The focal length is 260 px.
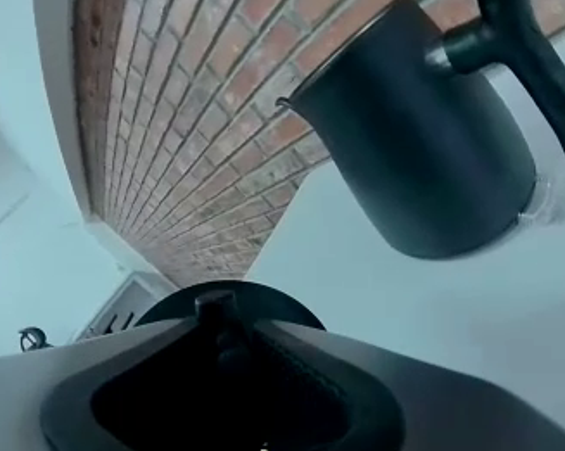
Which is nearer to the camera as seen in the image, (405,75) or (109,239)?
(405,75)

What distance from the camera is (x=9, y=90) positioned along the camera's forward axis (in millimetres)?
650

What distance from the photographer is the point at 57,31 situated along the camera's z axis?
1.247 ft

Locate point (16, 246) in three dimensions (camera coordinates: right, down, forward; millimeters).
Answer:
(-2586, 278, 1786)

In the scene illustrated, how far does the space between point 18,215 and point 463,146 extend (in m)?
3.21

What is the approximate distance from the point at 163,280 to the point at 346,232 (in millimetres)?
2667

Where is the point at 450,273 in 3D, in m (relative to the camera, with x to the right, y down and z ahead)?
(0.112, 0.033, 0.166)

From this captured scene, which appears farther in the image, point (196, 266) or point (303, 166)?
point (196, 266)

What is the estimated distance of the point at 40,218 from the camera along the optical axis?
1958 millimetres

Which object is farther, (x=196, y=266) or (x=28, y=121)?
(x=196, y=266)

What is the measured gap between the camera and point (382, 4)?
0.25 m

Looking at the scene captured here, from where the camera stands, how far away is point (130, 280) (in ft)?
6.83

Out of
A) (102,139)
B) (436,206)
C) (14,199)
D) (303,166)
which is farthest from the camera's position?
(14,199)

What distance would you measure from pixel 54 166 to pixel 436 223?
5.561 feet

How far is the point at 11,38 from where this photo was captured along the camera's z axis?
0.37m

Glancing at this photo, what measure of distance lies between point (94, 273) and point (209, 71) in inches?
103.10

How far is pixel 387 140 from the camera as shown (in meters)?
0.14

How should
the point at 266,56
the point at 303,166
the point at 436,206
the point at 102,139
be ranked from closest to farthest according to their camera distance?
the point at 436,206 → the point at 266,56 → the point at 303,166 → the point at 102,139

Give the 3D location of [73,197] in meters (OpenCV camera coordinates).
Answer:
(-1.438, -0.169, 1.449)

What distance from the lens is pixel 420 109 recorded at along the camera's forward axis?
121mm

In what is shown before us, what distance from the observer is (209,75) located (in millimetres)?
434

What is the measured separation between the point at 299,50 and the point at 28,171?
3.10 metres

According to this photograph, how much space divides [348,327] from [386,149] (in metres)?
0.13
